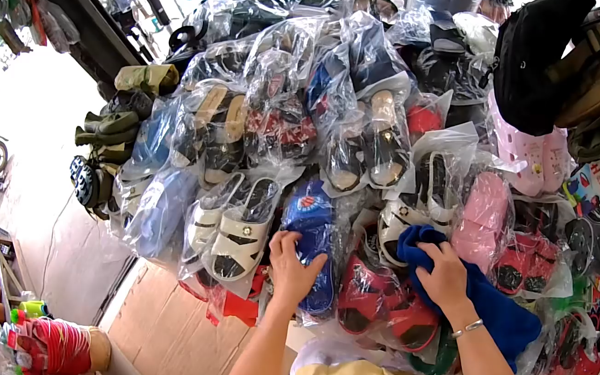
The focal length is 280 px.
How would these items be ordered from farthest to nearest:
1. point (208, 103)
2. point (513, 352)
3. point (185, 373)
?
point (185, 373) > point (208, 103) > point (513, 352)

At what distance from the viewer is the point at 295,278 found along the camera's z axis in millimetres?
465

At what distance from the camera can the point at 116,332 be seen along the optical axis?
4.419 ft

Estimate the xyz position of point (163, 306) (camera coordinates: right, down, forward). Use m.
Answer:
(-0.814, 0.677, 1.416)

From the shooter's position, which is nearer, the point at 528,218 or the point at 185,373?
the point at 528,218

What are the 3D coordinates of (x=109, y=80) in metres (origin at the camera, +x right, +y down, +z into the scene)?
(-0.766, -0.450, 0.889)

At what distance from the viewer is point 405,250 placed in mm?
461

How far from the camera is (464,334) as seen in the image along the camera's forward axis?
343 millimetres

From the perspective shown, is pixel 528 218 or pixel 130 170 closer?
pixel 528 218

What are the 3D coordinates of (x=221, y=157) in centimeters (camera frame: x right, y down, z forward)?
(-18.8, -7.3, 65.7)

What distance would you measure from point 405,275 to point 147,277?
1.546 metres

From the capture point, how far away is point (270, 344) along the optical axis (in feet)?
1.258

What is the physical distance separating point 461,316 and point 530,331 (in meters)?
0.224

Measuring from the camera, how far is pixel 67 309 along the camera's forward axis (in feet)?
4.494

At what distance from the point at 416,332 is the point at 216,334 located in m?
1.172

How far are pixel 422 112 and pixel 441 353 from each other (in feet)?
1.653

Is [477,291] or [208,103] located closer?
[477,291]

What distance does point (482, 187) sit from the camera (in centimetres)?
48.3

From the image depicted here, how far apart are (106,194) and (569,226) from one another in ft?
4.099

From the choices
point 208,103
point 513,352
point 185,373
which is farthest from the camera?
point 185,373

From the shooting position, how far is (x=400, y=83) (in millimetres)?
593

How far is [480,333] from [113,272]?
195.4 centimetres

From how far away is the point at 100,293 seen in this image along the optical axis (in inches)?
57.16
